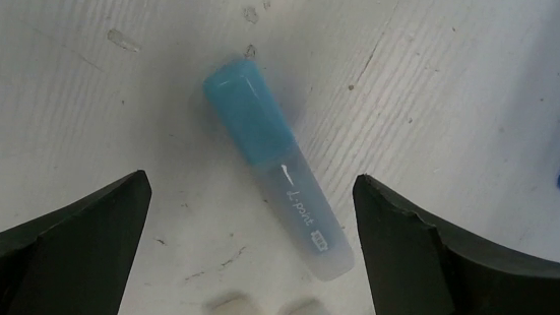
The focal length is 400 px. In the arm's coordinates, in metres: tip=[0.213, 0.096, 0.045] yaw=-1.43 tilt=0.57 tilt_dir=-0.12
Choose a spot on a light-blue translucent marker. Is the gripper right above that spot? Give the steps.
Light-blue translucent marker: pixel (282, 182)
Where the gripper would land: (244, 156)
Gap right in the image: about 0.017 m
Gap up in the image: about -0.014 m
Image right, in the arm's axes = (cos(yaw), sin(yaw)) = (cos(-1.43), sin(-1.43)) = (0.140, -0.990)
Image up, in the arm's axes = (-sin(yaw), cos(yaw)) = (0.990, 0.140)
Move = gap right * image right + gap up * image up = 0.017 * (0.140, -0.990) + (-0.014) * (0.990, 0.140) = (-0.011, -0.019) m
New position = tip + move = (0.213, 0.096) + (-0.011, -0.019) = (0.202, 0.077) m
Distance to move = sqrt((-0.011)^2 + (-0.019)^2) = 0.022 m
Lined up (within 0.02 m)? 0.022 >= 0.02, so no
